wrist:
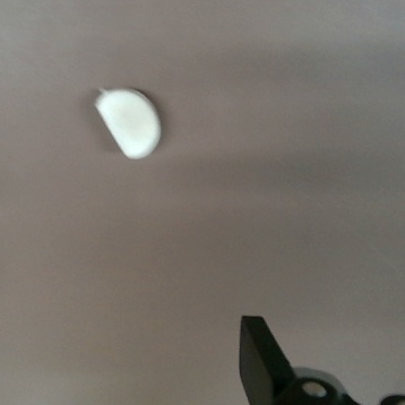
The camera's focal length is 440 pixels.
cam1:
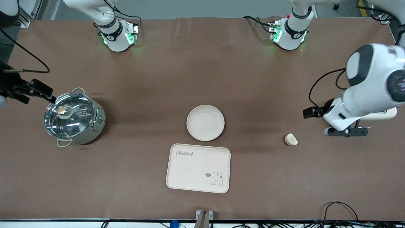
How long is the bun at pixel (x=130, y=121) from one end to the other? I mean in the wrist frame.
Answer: approximately 64 mm
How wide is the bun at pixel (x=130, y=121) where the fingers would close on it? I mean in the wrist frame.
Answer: approximately 45 mm
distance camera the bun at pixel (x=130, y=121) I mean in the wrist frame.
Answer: approximately 376 mm
